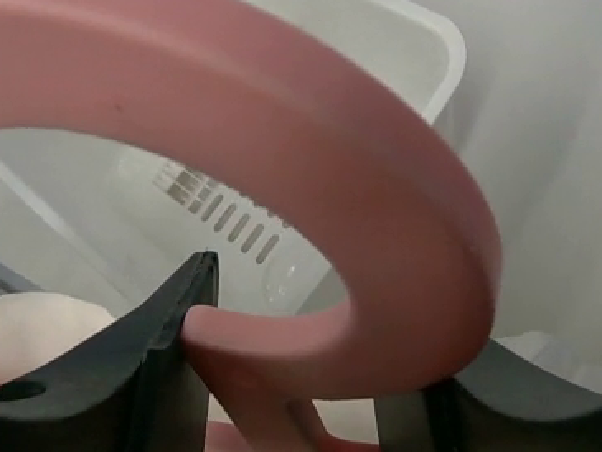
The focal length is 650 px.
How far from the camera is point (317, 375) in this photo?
0.096 metres

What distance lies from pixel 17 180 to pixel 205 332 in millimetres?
457

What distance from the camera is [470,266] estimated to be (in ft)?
0.214

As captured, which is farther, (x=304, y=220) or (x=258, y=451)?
(x=258, y=451)

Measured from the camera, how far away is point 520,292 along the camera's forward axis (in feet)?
1.711

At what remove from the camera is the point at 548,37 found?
1.888 feet

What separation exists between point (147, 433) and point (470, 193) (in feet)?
0.161

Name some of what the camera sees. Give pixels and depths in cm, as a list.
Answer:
- hook [259,98]: 5.1 cm

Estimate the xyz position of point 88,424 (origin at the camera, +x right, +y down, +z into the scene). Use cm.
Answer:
(-2.0, 1.9, 6.2)

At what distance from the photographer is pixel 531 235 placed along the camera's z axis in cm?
53.1

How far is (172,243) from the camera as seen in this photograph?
2.021ft

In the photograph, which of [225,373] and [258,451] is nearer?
[225,373]

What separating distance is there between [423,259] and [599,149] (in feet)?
1.735

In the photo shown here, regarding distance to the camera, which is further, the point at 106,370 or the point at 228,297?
the point at 228,297

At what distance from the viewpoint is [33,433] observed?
49 millimetres

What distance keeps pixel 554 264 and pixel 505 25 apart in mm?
230

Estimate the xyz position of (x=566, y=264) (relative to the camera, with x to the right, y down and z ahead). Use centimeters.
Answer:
(21.1, 3.1, 51.6)

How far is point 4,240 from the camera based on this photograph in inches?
28.30
